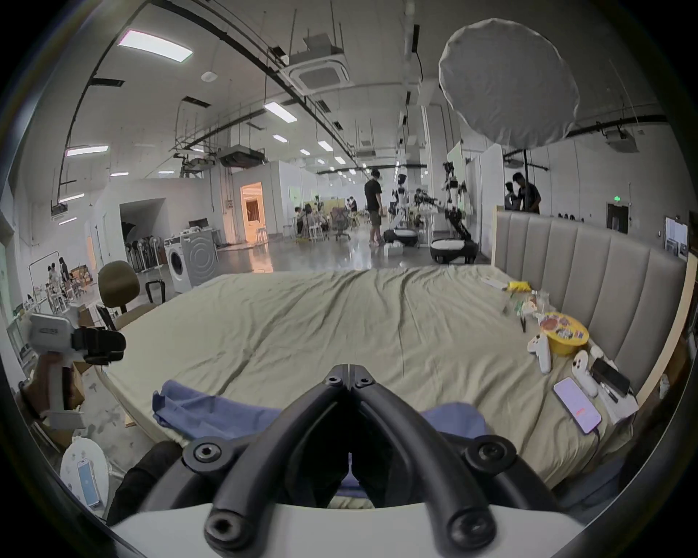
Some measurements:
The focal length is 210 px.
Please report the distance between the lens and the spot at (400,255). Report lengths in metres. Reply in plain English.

Close to 3.57 m.

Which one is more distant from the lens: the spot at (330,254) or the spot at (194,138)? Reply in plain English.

the spot at (194,138)

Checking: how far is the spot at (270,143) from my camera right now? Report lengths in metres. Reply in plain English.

It's 6.58 m away.

